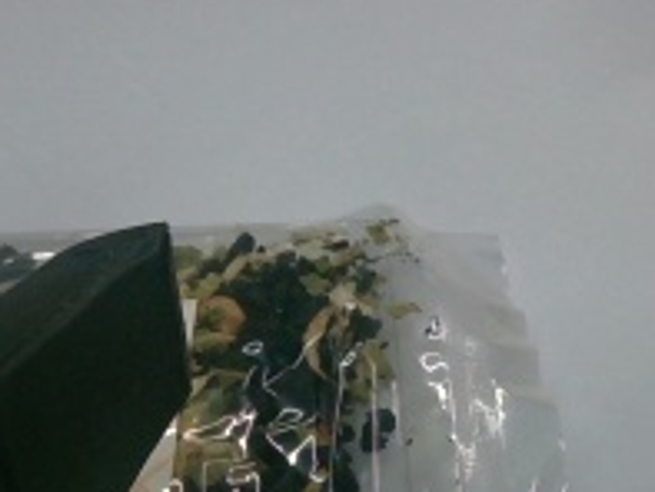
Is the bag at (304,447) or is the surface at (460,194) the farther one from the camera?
the surface at (460,194)

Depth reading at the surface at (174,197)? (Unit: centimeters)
25.3 centimeters

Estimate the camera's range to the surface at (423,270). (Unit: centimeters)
20.3 centimeters

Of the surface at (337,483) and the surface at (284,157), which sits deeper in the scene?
the surface at (284,157)

